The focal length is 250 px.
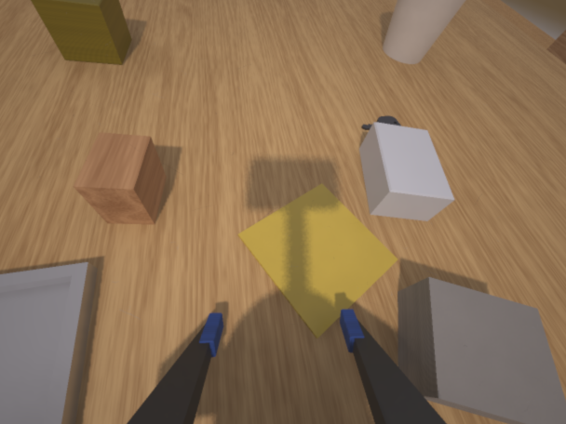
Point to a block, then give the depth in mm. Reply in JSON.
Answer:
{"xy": [480, 355], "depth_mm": 129}

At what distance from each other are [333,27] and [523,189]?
34.5cm

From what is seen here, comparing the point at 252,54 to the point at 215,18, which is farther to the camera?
the point at 215,18

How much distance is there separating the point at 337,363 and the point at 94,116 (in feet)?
0.91

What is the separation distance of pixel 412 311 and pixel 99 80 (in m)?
0.34

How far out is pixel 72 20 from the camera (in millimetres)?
231

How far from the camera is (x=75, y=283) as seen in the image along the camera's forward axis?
0.14 meters

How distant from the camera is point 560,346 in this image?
174 mm

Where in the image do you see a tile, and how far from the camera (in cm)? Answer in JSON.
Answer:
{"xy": [317, 256], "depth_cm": 18.0}

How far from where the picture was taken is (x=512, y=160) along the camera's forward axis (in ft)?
0.92

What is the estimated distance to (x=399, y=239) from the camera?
202mm

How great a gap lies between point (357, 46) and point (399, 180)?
11.49 inches

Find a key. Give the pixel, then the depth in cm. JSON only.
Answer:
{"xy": [384, 120], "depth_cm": 27.8}

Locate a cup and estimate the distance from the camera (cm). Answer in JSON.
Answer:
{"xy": [420, 21], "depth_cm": 31.8}

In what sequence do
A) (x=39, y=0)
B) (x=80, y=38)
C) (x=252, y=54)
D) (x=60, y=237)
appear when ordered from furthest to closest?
(x=252, y=54)
(x=80, y=38)
(x=39, y=0)
(x=60, y=237)

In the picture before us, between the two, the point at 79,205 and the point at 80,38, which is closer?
the point at 79,205

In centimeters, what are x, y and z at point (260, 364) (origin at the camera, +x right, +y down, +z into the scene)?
(-1.3, 8.8, 14.3)

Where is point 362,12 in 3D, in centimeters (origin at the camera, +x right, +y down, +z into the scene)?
(14.2, -35.4, 44.4)

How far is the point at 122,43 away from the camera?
268 millimetres

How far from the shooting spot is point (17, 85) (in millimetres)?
231

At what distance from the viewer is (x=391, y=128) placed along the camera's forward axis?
0.22 metres
